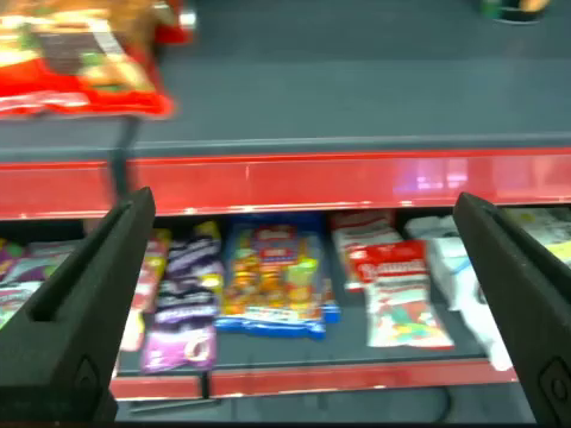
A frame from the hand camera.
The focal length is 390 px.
<question>Distance of the red lip @ (278, 184) from the lens? In cm, please.</question>
<answer>24.8</answer>
<question>Please tell me the depth of the snack packets @ (273, 279) as seen from the camera. In cm, please.</question>
<answer>56.4</answer>
<question>Order point (369, 328) and point (351, 113) by distance to the camera: which is closest?</question>
<answer>point (351, 113)</answer>
<question>the camera and point (325, 162) more than 20 cm apart? Yes or no?</question>
<answer>yes</answer>
